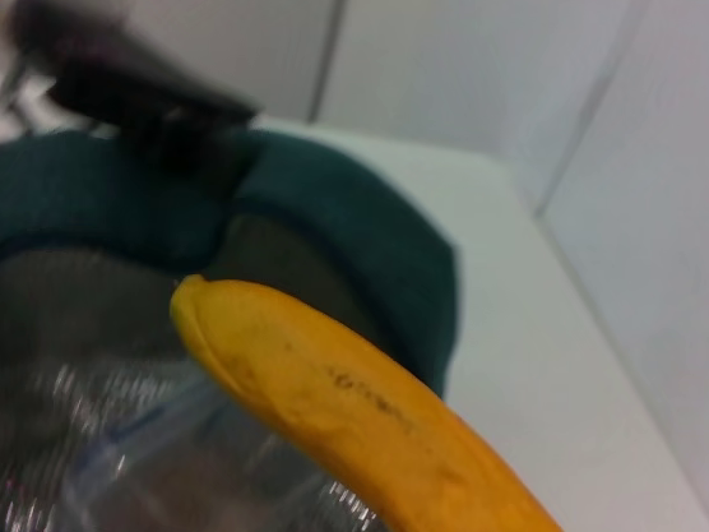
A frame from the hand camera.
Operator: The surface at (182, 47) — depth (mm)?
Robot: It's about 1259 mm away.
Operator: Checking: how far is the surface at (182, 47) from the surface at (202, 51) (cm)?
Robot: I'd say 3.1 cm.
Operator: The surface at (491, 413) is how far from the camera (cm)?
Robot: Approximately 55.4 cm.
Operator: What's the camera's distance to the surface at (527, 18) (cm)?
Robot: Roughly 70.9 cm from the viewpoint.
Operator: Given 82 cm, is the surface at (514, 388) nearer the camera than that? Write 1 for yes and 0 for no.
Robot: 1
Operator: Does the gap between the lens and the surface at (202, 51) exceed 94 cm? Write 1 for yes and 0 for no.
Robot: 1
